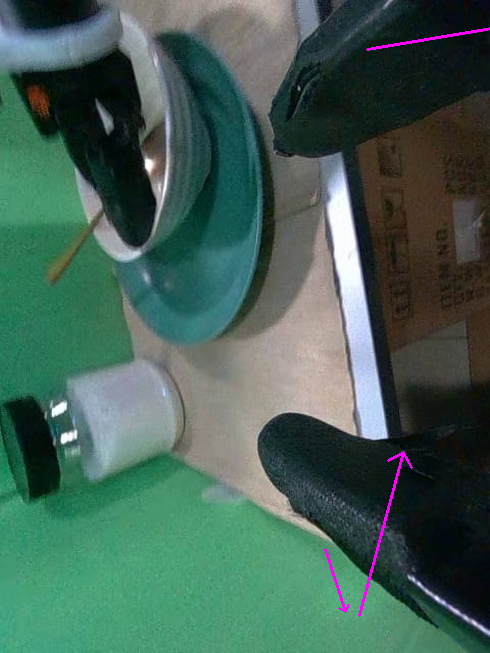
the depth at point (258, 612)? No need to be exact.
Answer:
260 mm.
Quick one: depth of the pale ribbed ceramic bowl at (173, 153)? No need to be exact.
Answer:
247 mm.
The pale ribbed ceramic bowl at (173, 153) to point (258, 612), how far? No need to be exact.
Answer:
288 mm.
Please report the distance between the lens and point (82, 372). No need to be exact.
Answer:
471 mm.
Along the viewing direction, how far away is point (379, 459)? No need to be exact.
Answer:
76 mm.
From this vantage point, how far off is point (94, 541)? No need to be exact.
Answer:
345 mm.
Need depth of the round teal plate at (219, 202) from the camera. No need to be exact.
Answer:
318 mm.
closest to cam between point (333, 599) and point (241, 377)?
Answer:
Point (333, 599).
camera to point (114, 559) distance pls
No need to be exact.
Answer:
322 mm.
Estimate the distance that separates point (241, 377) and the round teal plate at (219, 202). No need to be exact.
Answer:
141 mm.
